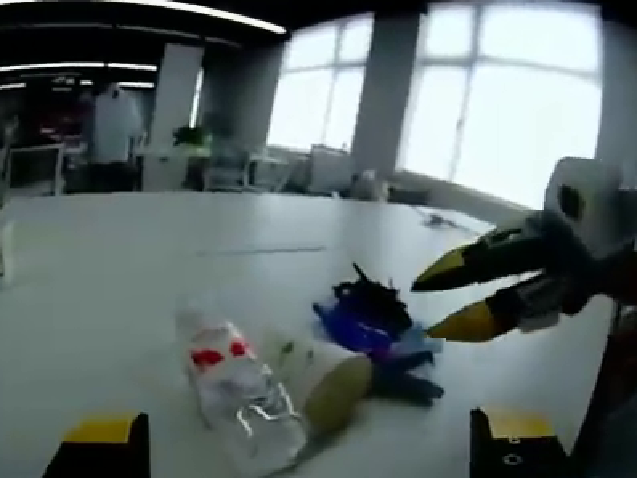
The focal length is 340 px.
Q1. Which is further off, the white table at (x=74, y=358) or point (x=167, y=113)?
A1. Point (x=167, y=113).

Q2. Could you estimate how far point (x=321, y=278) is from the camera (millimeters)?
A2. Roughly 553 millimeters.

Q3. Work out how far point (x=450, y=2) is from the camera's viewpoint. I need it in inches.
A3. Roughly 97.5 inches.

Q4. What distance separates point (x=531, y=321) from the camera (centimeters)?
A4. Roughly 19.9 centimeters.

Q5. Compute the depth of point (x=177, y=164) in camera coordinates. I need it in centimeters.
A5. Roughly 299.9 centimeters.

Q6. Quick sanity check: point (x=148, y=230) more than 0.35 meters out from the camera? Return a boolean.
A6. True

